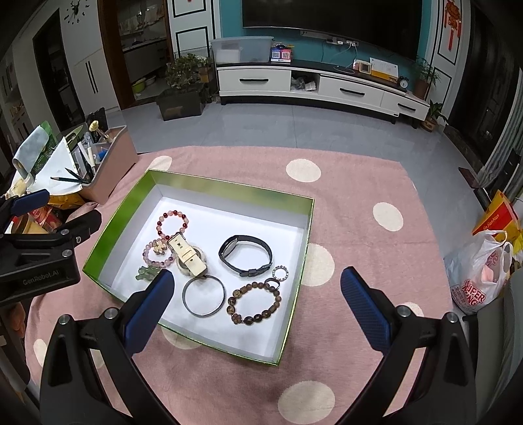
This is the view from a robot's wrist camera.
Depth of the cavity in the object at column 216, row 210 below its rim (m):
0.067m
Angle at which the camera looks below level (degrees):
53 degrees
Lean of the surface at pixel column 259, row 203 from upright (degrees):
3 degrees
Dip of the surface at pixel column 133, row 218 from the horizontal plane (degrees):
88 degrees
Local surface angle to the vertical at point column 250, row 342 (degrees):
89 degrees
